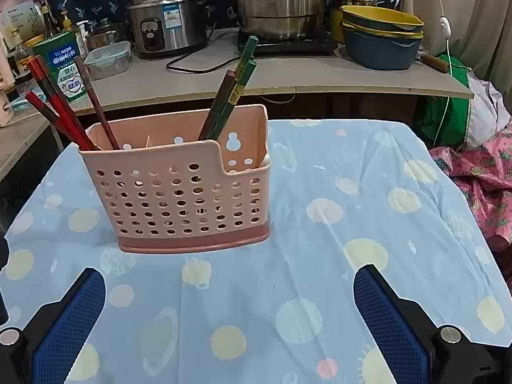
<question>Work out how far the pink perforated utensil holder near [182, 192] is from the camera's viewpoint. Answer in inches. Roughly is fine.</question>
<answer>12 in</answer>
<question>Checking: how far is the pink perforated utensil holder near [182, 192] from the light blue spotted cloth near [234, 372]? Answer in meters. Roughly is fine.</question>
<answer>0.18 m</answer>
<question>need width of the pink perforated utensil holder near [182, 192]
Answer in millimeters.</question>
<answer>177 mm</answer>
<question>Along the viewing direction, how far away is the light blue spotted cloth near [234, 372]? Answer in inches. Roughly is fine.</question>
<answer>9 in</answer>
